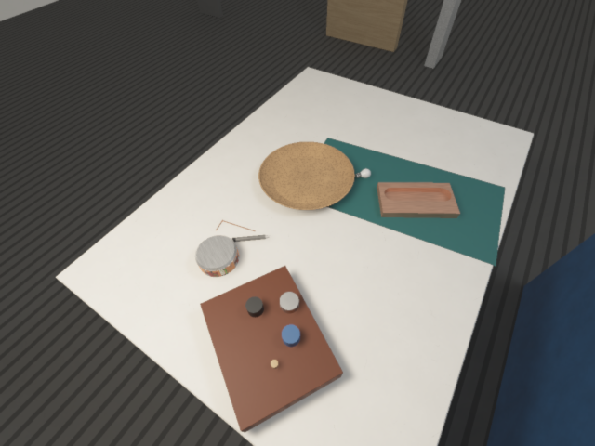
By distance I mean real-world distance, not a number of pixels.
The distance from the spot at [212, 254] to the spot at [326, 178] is 34.0 cm.
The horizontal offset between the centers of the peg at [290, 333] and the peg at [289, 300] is 5.8 cm.
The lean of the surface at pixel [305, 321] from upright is 90 degrees.
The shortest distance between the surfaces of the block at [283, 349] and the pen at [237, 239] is 9.7 cm.
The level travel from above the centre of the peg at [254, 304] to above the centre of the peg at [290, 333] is 8.0 cm.
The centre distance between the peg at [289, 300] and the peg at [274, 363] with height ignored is 10.2 cm.
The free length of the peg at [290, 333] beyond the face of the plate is 2.1 cm.
